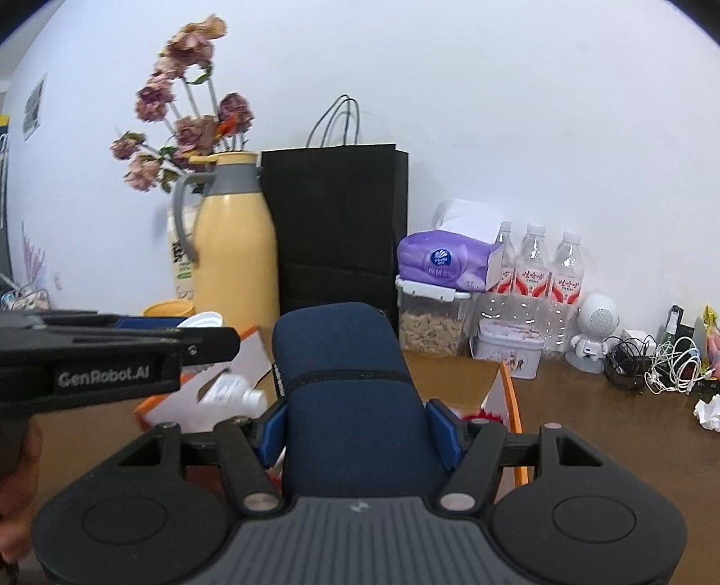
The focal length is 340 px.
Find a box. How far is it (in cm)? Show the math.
Location: (436, 315)
Opposite edges: (399, 312), (469, 327)
Apparent size = sqrt((469 - 399)^2 + (327 - 312)^2) = 72 px
Physical size ≈ 11.2 cm
Distance = focal length * physical size / apparent size = 340 * 11.2 / 72 = 52.9 cm
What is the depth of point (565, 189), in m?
0.471
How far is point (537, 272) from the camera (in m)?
0.498
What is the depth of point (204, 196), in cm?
42.4
